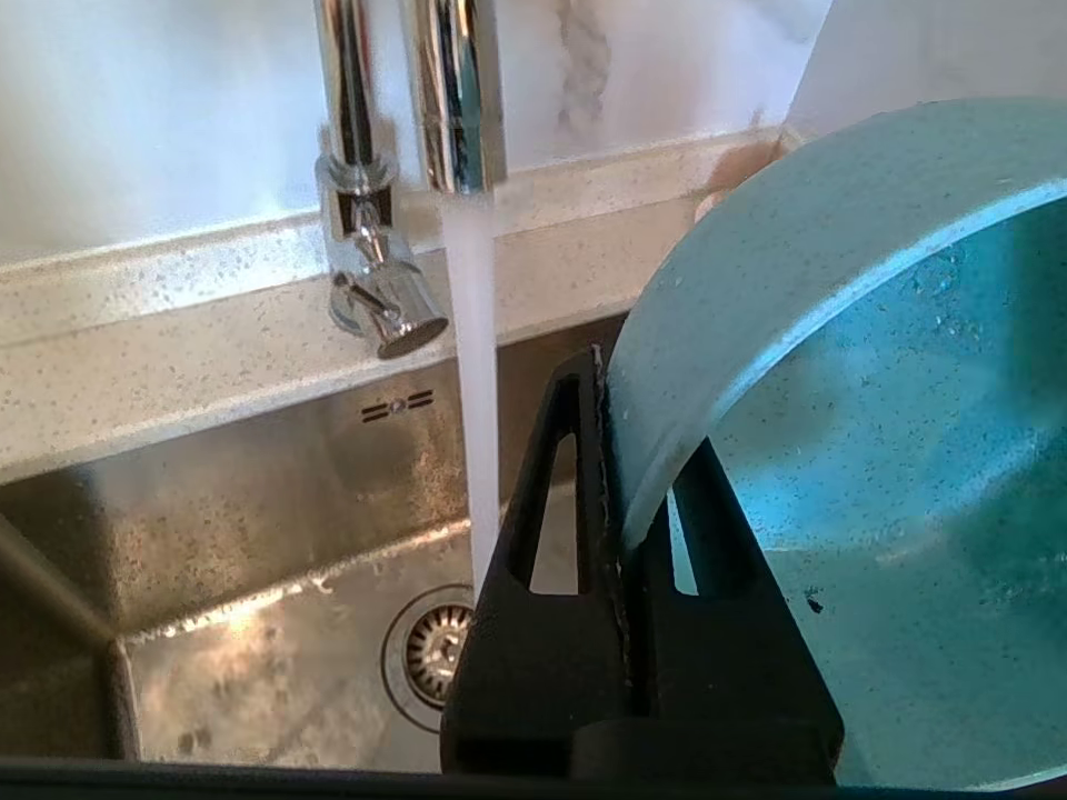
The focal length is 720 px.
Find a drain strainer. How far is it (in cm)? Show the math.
Location: (427, 631)
Edge pixels: (402, 713), (440, 588)
Span in the image = sqrt((440 - 402)^2 + (713 - 588)^2) = 131 px
Actual span: about 9.7 cm
Distance = focal length * actual span / span in the image = 720 * 9.7 / 131 = 53.3 cm
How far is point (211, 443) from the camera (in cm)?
43.2
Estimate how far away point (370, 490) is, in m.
0.532
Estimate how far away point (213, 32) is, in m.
0.377
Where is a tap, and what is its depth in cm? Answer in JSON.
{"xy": [382, 303], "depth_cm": 36.0}
